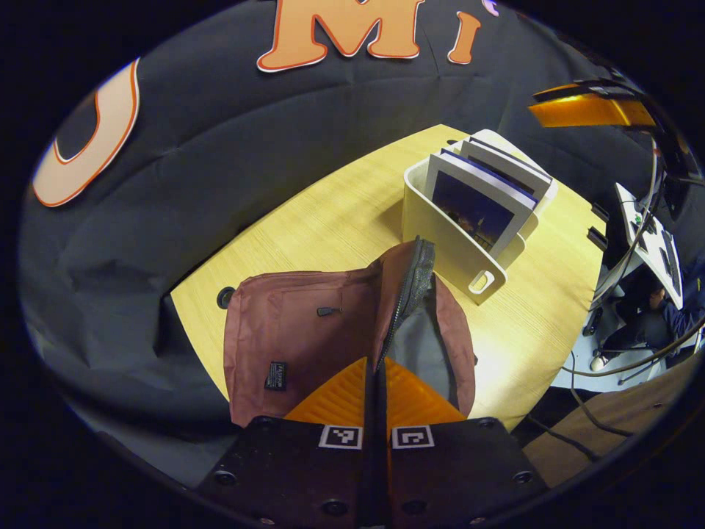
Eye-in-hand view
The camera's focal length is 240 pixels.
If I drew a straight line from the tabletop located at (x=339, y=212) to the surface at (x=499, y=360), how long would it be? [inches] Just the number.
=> 20.2
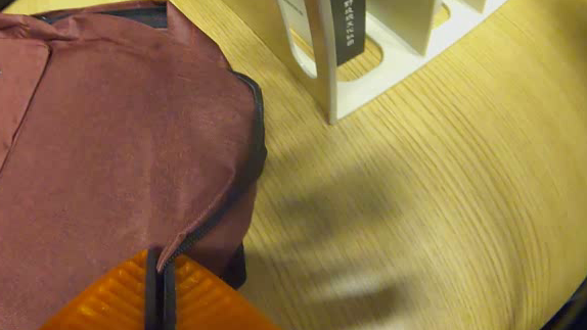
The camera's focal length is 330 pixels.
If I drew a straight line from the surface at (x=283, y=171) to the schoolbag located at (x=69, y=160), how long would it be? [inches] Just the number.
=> 5.7
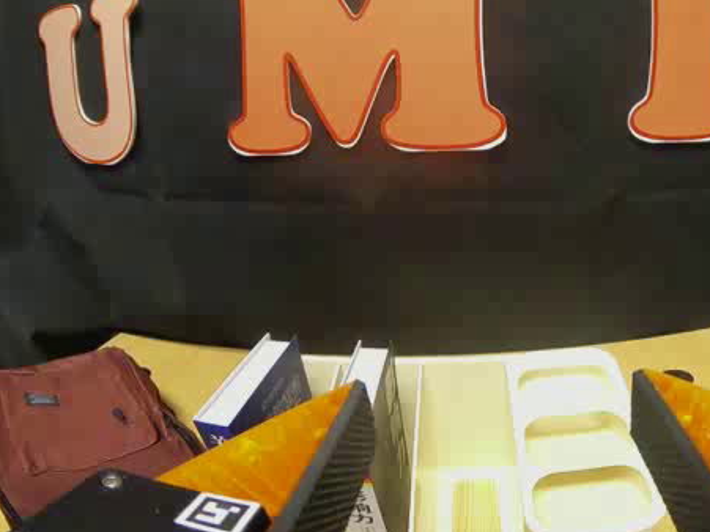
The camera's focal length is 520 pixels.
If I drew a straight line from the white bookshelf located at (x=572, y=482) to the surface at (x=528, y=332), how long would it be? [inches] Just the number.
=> 17.0
